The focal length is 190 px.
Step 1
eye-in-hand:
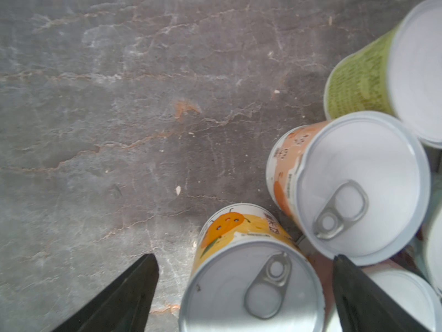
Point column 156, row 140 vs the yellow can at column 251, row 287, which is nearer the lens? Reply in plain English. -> Closer: the yellow can at column 251, row 287
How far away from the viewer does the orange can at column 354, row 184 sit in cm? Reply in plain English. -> Somewhere near 8.9 cm.
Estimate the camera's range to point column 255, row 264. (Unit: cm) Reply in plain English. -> About 9.2 cm from the camera.
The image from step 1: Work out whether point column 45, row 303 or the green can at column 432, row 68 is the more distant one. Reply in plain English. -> Farther: point column 45, row 303
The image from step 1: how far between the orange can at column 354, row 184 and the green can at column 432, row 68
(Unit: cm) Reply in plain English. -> I'd say 7.1 cm.
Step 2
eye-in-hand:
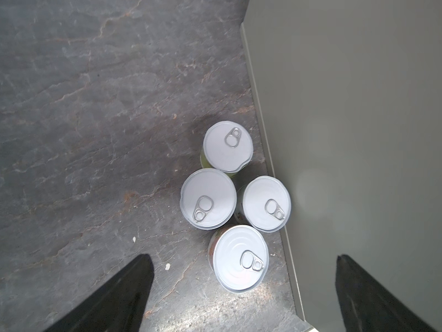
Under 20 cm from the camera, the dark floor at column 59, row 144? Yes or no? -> No.
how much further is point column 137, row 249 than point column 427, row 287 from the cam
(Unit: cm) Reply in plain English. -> That's about 16.1 cm.
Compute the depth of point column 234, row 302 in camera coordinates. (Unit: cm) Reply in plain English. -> I'd estimate 28.4 cm.
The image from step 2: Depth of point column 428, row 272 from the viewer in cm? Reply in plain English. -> I'd estimate 11.7 cm.
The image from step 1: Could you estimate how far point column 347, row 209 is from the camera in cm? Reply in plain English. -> Approximately 9.1 cm.
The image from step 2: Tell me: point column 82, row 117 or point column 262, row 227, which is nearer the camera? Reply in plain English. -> Going with point column 262, row 227.
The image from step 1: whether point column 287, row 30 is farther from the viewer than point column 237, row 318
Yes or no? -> Yes.
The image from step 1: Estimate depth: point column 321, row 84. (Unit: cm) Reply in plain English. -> I'd estimate 14.3 cm.
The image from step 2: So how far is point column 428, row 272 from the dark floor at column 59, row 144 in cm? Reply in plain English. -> Straight line: 42.6 cm.
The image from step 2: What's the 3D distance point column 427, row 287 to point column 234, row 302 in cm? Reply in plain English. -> Around 23.6 cm.
